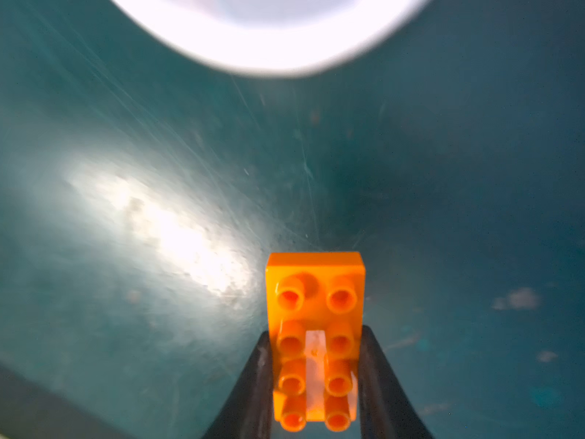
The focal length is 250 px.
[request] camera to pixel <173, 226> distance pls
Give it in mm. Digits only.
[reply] 140
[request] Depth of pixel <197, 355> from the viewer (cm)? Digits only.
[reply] 16
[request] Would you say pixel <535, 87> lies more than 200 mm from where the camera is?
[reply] no
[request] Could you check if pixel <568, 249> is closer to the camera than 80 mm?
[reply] no
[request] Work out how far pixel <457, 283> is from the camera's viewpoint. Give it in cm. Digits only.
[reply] 13
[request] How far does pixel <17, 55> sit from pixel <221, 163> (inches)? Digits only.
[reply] 4
